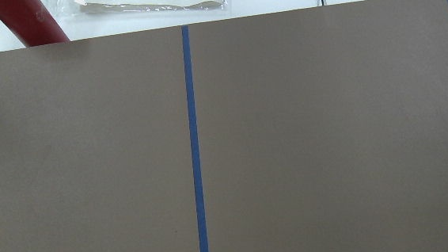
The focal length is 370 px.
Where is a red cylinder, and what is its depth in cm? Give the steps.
Position in the image: (24, 12)
Endpoints: (8, 27), (41, 2)
Size in the image = sqrt((41 - 8)^2 + (27 - 2)^2) = 41 px
Physical size ≈ 6.0 cm
Distance = focal length * physical size / size in the image = 370 * 6.0 / 41 = 54.1 cm
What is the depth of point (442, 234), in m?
0.43
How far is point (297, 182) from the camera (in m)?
0.46
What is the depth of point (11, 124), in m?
0.51
